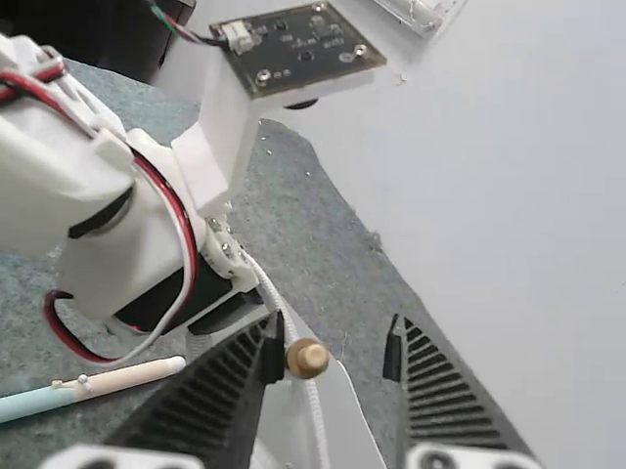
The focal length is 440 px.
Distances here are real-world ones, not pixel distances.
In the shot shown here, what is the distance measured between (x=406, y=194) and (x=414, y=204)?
0.02 m

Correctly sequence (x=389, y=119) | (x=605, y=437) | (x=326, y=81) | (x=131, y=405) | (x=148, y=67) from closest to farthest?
(x=326, y=81) → (x=131, y=405) → (x=605, y=437) → (x=389, y=119) → (x=148, y=67)

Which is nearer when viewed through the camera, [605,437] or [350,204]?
[605,437]

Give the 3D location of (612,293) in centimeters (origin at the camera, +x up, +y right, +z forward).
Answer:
(-5.4, 26.5, 40.4)

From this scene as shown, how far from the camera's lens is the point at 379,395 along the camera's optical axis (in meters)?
0.39

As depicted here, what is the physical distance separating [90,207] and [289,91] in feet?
0.20

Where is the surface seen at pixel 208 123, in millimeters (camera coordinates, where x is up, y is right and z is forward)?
(36, -37, 142)

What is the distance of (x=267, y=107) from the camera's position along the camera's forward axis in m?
0.11

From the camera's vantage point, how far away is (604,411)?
0.40 meters

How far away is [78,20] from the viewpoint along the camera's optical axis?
1.06 meters

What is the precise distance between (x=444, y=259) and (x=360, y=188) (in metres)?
0.17

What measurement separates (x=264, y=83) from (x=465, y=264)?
0.44 metres

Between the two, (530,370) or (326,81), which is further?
(530,370)

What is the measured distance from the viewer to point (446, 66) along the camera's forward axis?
0.55 meters

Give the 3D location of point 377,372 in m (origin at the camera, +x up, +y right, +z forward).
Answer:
(-0.128, 0.051, 0.410)

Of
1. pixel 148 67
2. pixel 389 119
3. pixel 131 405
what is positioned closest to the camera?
pixel 131 405

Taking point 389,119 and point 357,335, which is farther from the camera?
point 389,119

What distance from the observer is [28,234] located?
0.11 m

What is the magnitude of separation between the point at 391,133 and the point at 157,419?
0.55 meters

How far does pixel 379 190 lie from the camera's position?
599mm

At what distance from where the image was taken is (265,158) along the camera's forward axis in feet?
1.96

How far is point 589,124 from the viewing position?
431 millimetres

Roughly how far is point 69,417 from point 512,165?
45.2 centimetres
